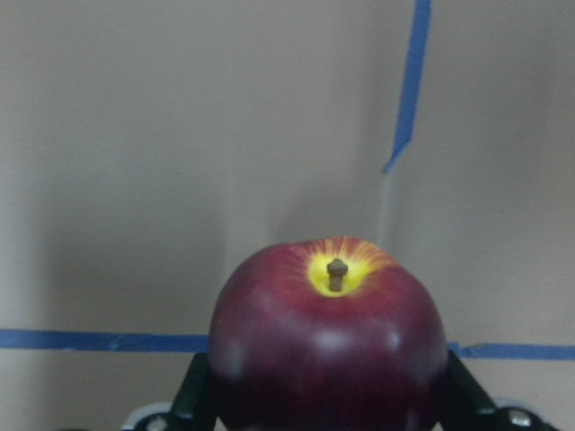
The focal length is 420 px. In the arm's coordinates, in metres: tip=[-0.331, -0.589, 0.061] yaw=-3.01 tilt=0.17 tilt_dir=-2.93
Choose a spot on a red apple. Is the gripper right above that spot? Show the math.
Red apple: pixel (328, 338)
Going straight down, the gripper lands at: (322, 366)
Gap right in the image ≈ -0.006 m
Gap up in the image ≈ 0.024 m
Image right, in the arm's axes = (cos(yaw), sin(yaw)) = (cos(-3.01), sin(-3.01)) = (-0.991, -0.131)
Image up, in the arm's axes = (-sin(yaw), cos(yaw)) = (0.131, -0.991)
Move = gap right * image right + gap up * image up = -0.006 * (-0.991, -0.131) + 0.024 * (0.131, -0.991) = (0.009, -0.023) m
Goal = tip + move = (-0.331, -0.589) + (0.009, -0.023) = (-0.322, -0.612) m
Length of the move = sqrt(0.009^2 + (-0.023)^2) = 0.025 m
Lined up (within 0.02 m)? 0.025 >= 0.02, so no
